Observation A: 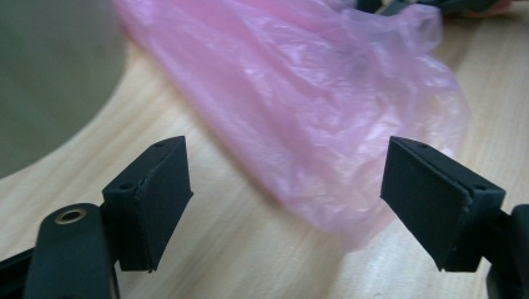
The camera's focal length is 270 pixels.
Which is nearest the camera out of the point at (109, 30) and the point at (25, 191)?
The point at (25, 191)
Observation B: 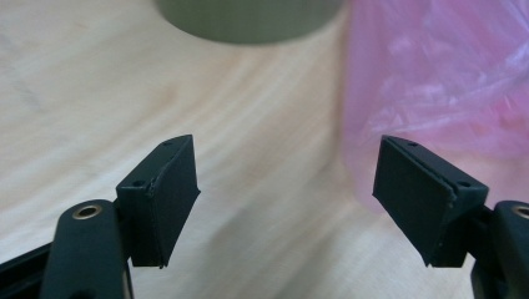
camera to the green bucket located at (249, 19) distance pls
~0.175 m
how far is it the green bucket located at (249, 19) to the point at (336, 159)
~0.106 m
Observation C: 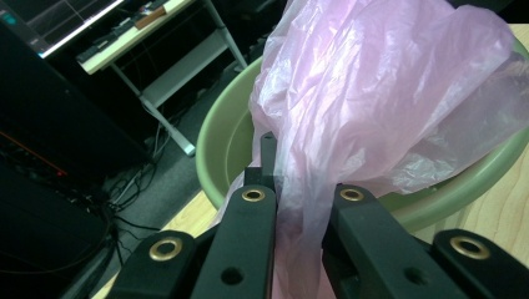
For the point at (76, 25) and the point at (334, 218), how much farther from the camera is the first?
~1.401 m
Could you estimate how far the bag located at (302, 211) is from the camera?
~0.084 m
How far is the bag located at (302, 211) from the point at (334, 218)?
~0.013 m
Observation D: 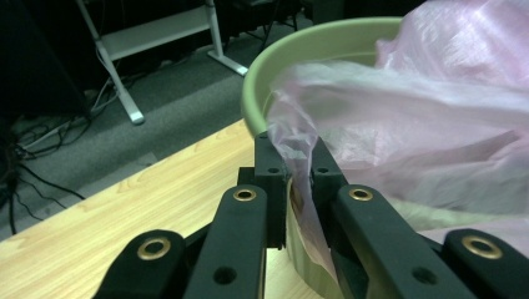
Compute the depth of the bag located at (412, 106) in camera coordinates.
~0.167 m
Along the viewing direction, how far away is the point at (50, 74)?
~1.300 m
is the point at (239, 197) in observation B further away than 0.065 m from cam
Yes
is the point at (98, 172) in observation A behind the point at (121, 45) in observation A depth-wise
No
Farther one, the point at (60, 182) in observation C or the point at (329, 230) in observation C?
The point at (60, 182) in observation C
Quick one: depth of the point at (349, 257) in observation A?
~0.118 m
